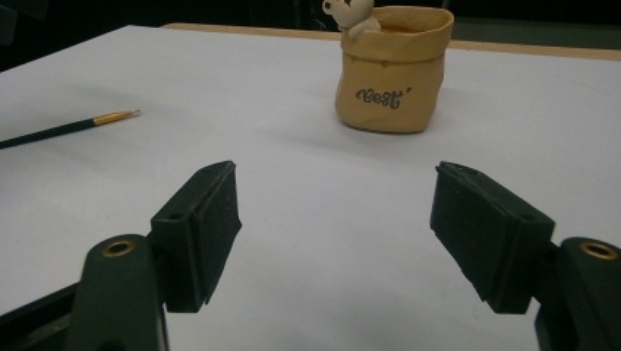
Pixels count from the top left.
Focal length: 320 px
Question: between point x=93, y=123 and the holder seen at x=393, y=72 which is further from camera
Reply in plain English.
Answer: Looks like point x=93, y=123.

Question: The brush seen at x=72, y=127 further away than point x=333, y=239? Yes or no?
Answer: yes

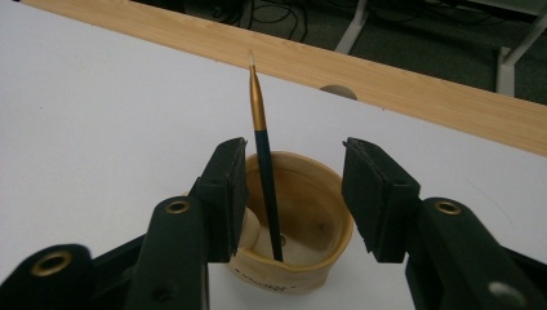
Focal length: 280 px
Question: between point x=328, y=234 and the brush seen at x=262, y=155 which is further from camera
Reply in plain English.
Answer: Looks like point x=328, y=234.

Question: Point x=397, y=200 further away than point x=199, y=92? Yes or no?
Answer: no

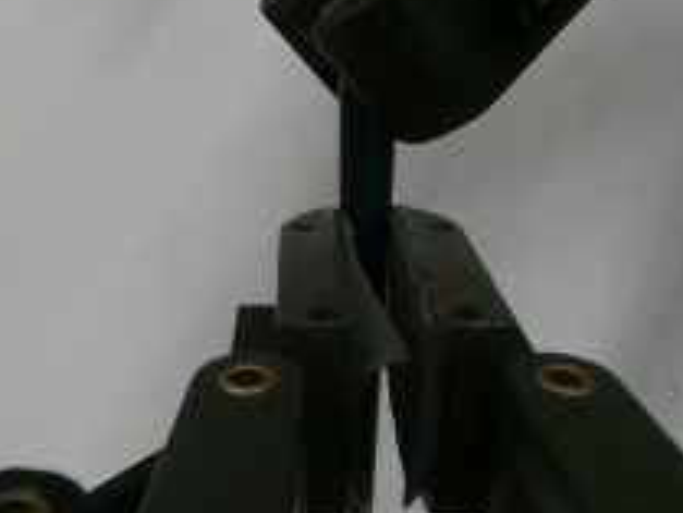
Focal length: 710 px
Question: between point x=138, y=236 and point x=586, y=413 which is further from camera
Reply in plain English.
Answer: Looks like point x=138, y=236.

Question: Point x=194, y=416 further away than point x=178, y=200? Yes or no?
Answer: no

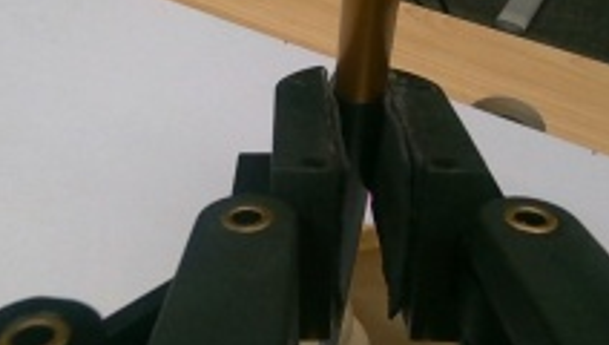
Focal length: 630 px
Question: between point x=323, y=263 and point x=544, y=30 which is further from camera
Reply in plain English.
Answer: Looks like point x=544, y=30.

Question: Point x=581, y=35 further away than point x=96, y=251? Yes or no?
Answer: yes

